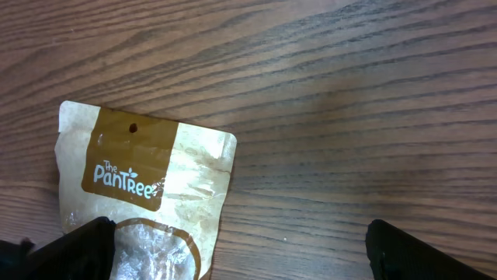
**Question:** Along the gripper's forward direction, how far do the fingertips have left to the packet near x=145, y=166 in mm? A rough figure will do. Number only.
**Answer:** 82

**Question:** Which way should I jog the tool to line it up with the packet near x=145, y=166, left or right?
**Answer:** left

